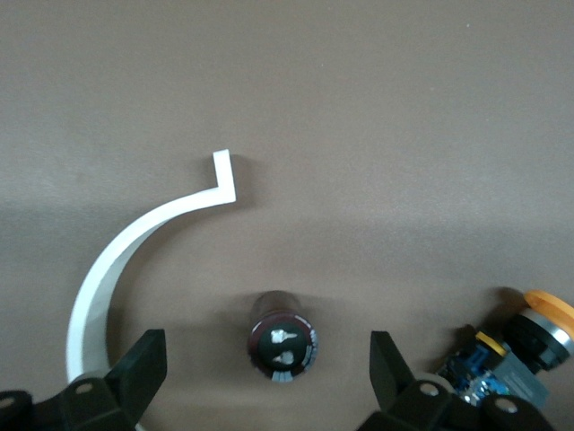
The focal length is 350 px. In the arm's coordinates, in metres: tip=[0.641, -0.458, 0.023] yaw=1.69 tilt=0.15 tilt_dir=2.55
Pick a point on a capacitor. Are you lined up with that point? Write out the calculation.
Capacitor: pixel (282, 347)
Going straight down, the gripper lands at: (268, 350)
Error right in the image ≈ 0.006 m
Error up in the image ≈ 0.008 m
Image right, in the arm's axes = (cos(yaw), sin(yaw)) = (cos(1.69), sin(1.69)) = (-0.119, 0.993)
Image up, in the arm's axes = (-sin(yaw), cos(yaw)) = (-0.993, -0.119)
Move = error right × image right + error up × image up = 0.006 × (-0.119, 0.993) + 0.008 × (-0.993, -0.119) = (-0.009, 0.005) m
Goal = tip + move = (0.641, -0.458) + (-0.009, 0.005) = (0.632, -0.453) m
Distance to move = √((-0.009)² + 0.005²) = 0.010 m
Lined up (within 0.02 m)? 0.010 < 0.02, so yes
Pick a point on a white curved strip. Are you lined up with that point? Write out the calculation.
White curved strip: pixel (117, 260)
Going straight down, the gripper lands at: (268, 350)
Error right in the image ≈ -0.069 m
Error up in the image ≈ 0.045 m
Image right, in the arm's axes = (cos(yaw), sin(yaw)) = (cos(1.69), sin(1.69)) = (-0.119, 0.993)
Image up, in the arm's axes = (-sin(yaw), cos(yaw)) = (-0.993, -0.119)
Move = error right × image right + error up × image up = -0.069 × (-0.119, 0.993) + 0.045 × (-0.993, -0.119) = (-0.036, -0.074) m
Goal = tip + move = (0.641, -0.458) + (-0.036, -0.074) = (0.605, -0.532) m
Distance to move = √((-0.036)² + (-0.074)²) = 0.082 m
Lined up (within 0.02 m)? 0.082 ≥ 0.02, so no
